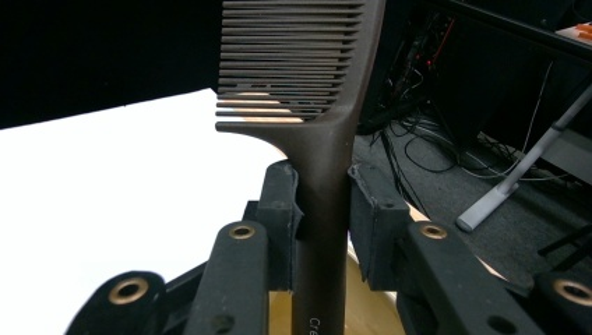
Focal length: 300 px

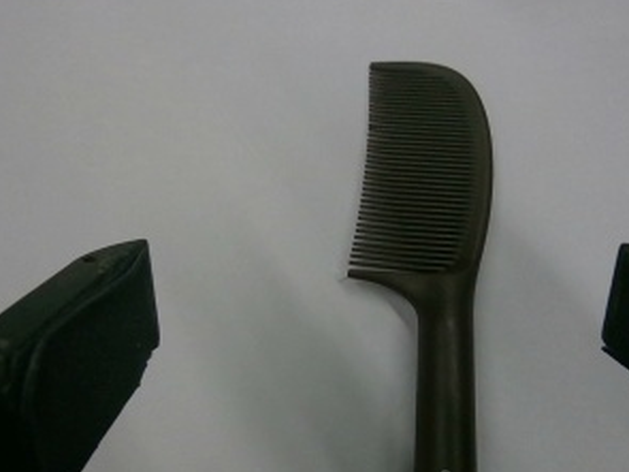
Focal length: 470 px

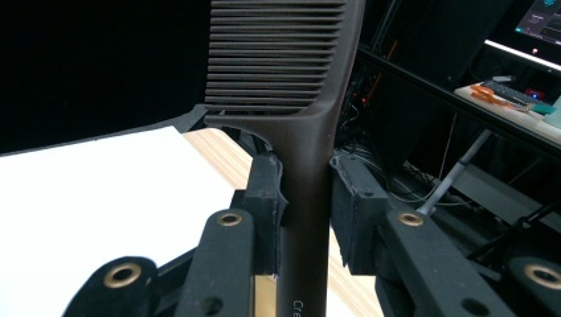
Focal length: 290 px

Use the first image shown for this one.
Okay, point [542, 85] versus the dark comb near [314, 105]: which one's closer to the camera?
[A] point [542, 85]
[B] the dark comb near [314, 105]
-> [B]
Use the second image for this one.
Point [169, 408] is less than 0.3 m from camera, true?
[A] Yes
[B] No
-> [A]
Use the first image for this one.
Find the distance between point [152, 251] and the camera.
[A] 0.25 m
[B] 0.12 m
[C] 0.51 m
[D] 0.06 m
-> [A]
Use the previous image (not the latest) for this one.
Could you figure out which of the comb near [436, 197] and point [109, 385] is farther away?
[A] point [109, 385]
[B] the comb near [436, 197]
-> [B]
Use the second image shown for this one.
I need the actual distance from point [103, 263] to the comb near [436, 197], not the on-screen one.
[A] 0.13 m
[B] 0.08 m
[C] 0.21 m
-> [A]
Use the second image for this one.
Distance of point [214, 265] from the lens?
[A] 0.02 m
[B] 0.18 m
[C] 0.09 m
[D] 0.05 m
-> [B]
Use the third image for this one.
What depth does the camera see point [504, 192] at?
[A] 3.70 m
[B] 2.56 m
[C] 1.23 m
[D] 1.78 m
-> [C]
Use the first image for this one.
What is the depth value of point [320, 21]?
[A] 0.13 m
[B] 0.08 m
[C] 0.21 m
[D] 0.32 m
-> [B]
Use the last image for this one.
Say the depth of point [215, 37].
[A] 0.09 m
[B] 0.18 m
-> [A]
